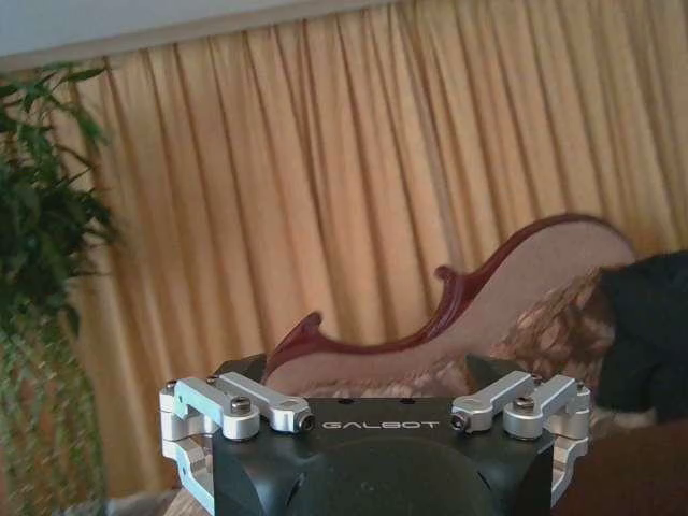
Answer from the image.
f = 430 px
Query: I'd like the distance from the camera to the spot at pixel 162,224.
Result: 2.20 m
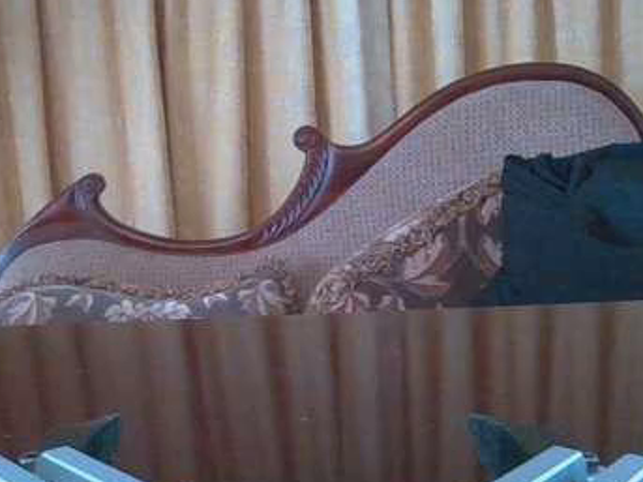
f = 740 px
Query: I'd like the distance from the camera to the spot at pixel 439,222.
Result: 1.55 m
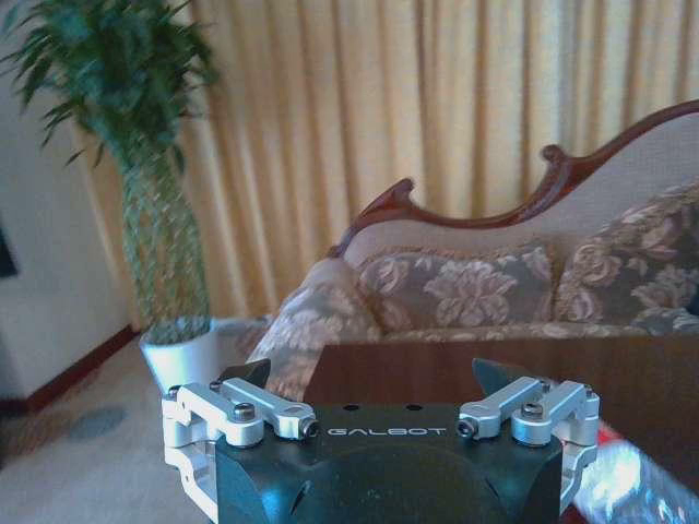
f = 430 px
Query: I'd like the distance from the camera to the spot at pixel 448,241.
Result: 1.68 m
